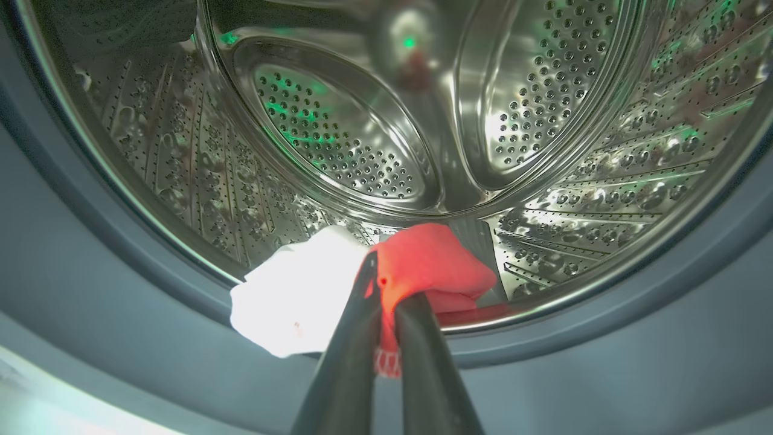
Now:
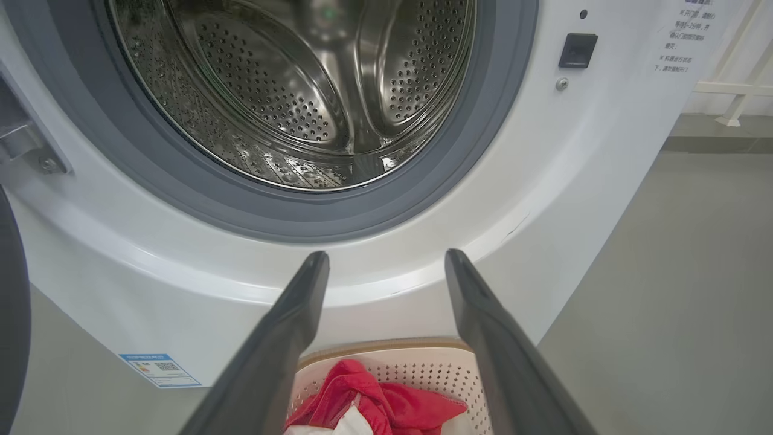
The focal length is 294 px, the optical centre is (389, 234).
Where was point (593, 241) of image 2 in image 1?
out of view
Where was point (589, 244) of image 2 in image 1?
out of view
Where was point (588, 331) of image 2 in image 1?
out of view
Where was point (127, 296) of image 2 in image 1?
out of view
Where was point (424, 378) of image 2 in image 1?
out of view
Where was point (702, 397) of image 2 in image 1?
out of view
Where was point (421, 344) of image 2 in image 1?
out of view
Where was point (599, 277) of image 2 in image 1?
out of view
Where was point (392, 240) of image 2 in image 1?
out of view
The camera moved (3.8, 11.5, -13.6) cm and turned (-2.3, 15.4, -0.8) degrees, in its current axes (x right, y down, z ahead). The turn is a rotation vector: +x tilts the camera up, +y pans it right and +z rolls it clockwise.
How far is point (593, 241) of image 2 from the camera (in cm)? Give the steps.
In image 1: out of view, so can't triangulate
Depth by eye ≈ 31.3 cm
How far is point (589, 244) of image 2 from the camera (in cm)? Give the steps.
In image 1: out of view, so can't triangulate
Depth by eye ≈ 31.5 cm
